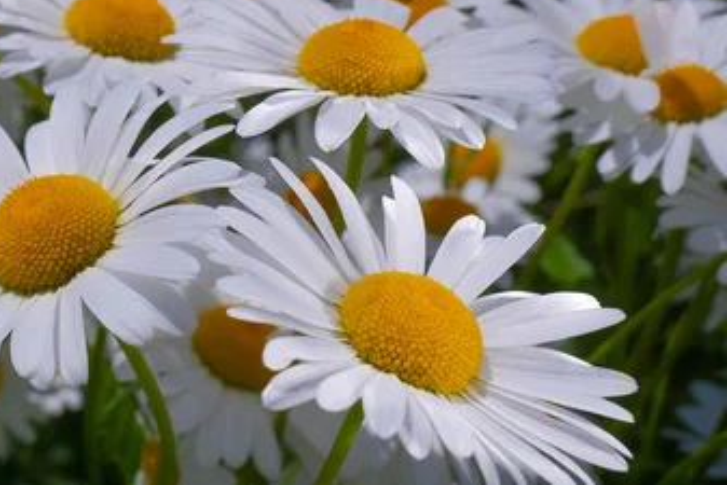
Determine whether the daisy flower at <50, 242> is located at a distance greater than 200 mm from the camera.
yes
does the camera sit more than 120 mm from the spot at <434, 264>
yes
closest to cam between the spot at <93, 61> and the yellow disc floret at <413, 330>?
the yellow disc floret at <413, 330>
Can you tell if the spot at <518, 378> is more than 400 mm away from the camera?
no
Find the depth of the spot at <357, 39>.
281 mm
